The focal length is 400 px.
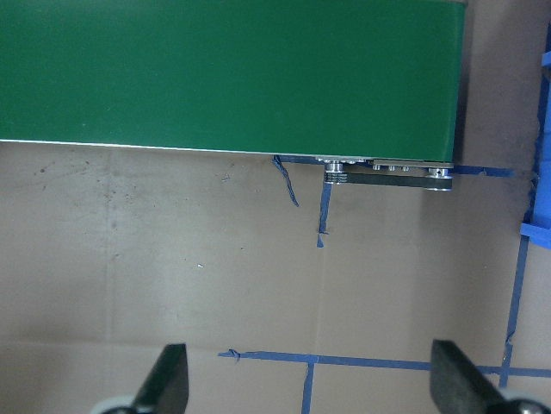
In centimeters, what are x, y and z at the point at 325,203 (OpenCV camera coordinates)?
(5.3, -0.1, 46.4)

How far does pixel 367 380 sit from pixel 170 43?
0.438m

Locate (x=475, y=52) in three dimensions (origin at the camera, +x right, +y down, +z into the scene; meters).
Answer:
(0.219, -0.171, 0.445)

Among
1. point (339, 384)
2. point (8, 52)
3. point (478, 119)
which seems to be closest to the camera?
point (8, 52)

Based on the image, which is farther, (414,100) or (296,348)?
(296,348)

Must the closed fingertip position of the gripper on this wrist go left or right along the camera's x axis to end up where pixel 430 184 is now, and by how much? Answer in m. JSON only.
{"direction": "right", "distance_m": 0.136}

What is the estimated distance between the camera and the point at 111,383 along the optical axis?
48.9 cm

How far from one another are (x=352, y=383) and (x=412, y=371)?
75 mm

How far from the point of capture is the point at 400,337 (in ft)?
1.576

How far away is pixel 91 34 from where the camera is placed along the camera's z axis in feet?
1.243

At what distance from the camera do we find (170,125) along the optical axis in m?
0.386

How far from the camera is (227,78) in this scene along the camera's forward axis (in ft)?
1.251

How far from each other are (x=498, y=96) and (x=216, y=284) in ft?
1.282

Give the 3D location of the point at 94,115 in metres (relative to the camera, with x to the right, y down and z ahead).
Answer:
(-0.181, -0.086, 0.385)

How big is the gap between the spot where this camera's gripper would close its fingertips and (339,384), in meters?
0.369

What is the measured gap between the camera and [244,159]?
0.459 meters

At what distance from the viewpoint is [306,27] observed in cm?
37.6

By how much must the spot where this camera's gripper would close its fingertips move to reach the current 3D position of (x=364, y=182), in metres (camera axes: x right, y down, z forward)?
(0.075, -0.082, 0.247)

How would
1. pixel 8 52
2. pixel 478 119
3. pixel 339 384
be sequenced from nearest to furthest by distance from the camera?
pixel 8 52 < pixel 478 119 < pixel 339 384

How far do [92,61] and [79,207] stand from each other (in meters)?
0.173

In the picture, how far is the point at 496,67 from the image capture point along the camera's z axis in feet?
1.467

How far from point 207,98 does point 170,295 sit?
23.8 centimetres

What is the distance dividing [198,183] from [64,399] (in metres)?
0.320

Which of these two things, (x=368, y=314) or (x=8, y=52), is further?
(x=368, y=314)

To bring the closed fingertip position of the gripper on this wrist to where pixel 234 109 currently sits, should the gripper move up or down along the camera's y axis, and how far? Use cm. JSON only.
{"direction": "up", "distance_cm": 15.1}

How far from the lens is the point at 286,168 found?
0.460 m

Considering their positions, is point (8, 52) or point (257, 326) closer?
point (8, 52)
